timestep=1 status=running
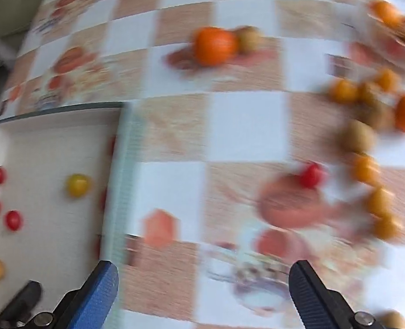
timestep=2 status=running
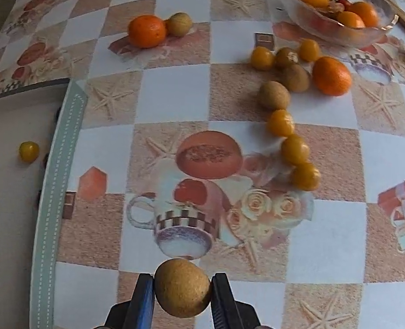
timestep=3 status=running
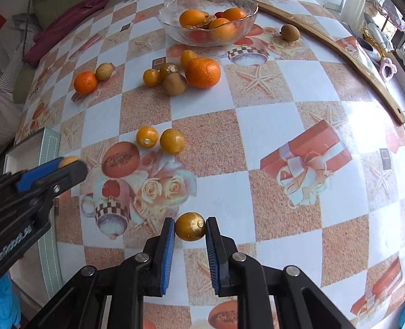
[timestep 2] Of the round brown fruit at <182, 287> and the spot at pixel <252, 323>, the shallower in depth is the spot at pixel <252, 323>.
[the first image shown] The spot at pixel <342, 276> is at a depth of 17 centimetres.
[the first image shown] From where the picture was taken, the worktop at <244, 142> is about 21 centimetres away.
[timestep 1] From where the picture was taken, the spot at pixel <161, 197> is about 22 centimetres away.
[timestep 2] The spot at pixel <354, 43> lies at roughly 22 centimetres from the camera.
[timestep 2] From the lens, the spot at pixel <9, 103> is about 26 centimetres away.
